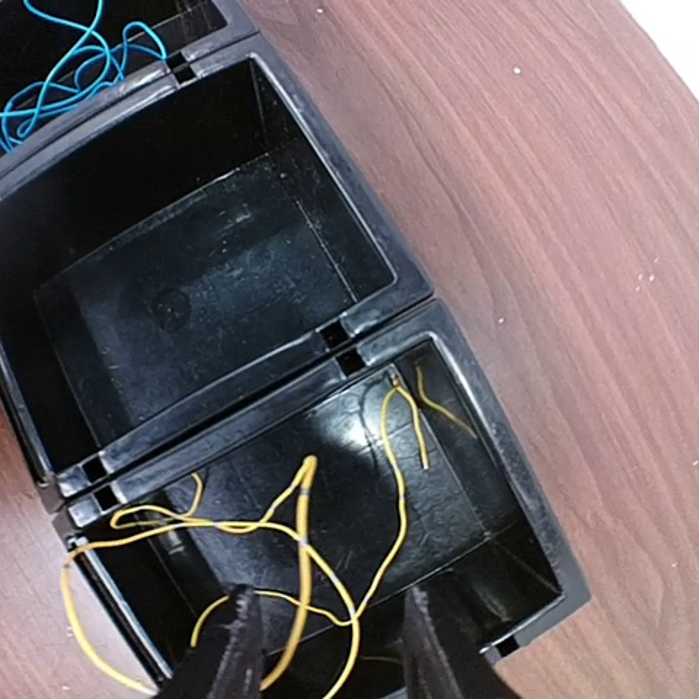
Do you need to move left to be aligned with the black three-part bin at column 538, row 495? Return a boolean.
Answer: false
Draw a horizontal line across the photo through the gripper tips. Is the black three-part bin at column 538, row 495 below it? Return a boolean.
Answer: false
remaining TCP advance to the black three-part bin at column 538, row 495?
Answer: approx. 5.1 cm
